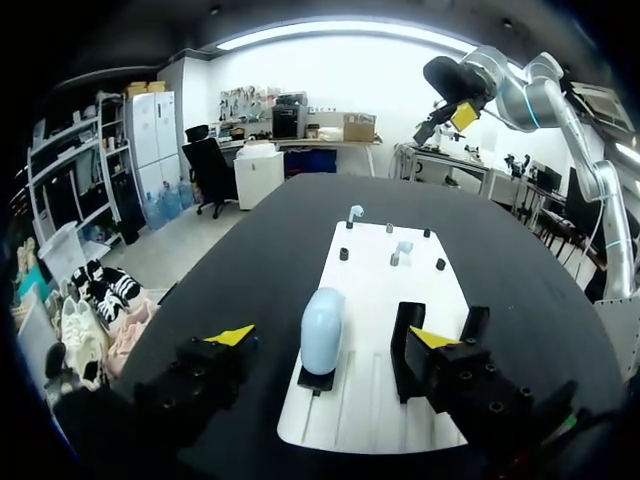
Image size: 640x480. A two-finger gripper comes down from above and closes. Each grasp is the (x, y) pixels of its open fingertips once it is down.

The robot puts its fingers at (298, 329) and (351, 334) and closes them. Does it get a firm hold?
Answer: Yes

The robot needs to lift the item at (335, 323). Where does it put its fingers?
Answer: [[289, 339], [359, 349]]

